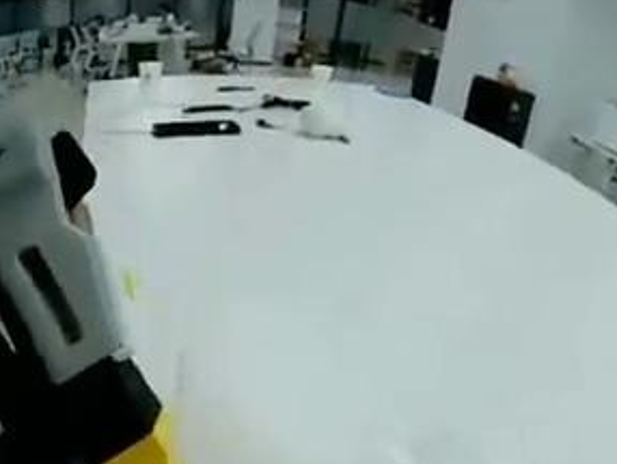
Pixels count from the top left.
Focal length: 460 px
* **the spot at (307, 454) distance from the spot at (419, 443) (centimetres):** 7.9
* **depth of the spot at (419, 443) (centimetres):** 27.5
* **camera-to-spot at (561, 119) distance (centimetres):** 228.4
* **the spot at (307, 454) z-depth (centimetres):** 25.4
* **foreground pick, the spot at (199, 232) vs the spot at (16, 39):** spot at (199, 232)
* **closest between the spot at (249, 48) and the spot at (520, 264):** spot at (520, 264)
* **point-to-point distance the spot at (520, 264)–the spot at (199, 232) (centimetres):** 40.5
